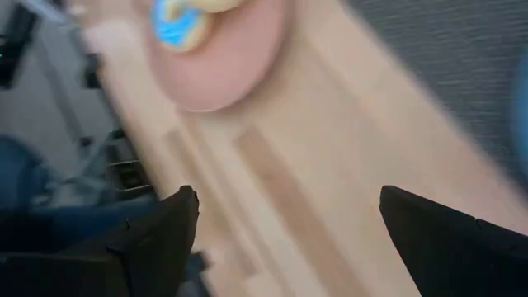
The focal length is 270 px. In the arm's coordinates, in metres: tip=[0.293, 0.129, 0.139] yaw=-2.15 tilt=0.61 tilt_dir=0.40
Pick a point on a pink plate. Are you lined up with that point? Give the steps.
Pink plate: at (209, 77)
Spot straight below the gripper: (360, 168)
Error right in the image ≈ -0.165 m
Error up in the image ≈ 0.095 m
Image right, in the arm's axes = (cos(yaw), sin(yaw)) = (cos(-2.15), sin(-2.15)) = (-0.547, -0.837)
Image up, in the arm's axes = (-sin(yaw), cos(yaw)) = (0.837, -0.547)
Move = error right · image right + error up · image up = -0.165 · (-0.547, -0.837) + 0.095 · (0.837, -0.547) = (0.170, 0.086) m
Target = tip + move = (0.293, 0.129) + (0.170, 0.086) = (0.463, 0.215) m
Distance to move = √(0.170² + 0.086²) = 0.191 m
Lined up (within 0.02 m)? 0.191 ≥ 0.02, so no
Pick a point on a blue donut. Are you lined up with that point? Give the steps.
Blue donut: at (173, 31)
Spot straight below the gripper: (360, 168)
Error right in the image ≈ -0.194 m
Error up in the image ≈ 0.143 m
Image right, in the arm's axes = (cos(yaw), sin(yaw)) = (cos(-2.15), sin(-2.15)) = (-0.547, -0.837)
Image up, in the arm's axes = (-sin(yaw), cos(yaw)) = (0.837, -0.547)
Move = error right · image right + error up · image up = -0.194 · (-0.547, -0.837) + 0.143 · (0.837, -0.547) = (0.226, 0.084) m
Target = tip + move = (0.293, 0.129) + (0.226, 0.084) = (0.519, 0.213) m
Distance to move = √(0.226² + 0.084²) = 0.241 m
Lined up (within 0.02 m)? 0.241 ≥ 0.02, so no
